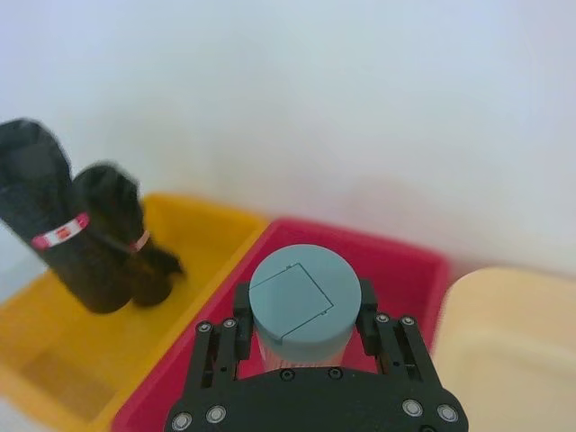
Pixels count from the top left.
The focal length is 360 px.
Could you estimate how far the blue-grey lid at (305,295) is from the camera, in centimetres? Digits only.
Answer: 15.9
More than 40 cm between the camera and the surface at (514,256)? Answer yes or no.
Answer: No
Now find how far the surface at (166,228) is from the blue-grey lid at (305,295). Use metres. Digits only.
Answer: 0.349
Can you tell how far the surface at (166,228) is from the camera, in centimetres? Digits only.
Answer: 46.4
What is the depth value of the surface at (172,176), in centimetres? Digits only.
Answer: 45.3
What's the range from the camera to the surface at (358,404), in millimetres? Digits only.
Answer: 98
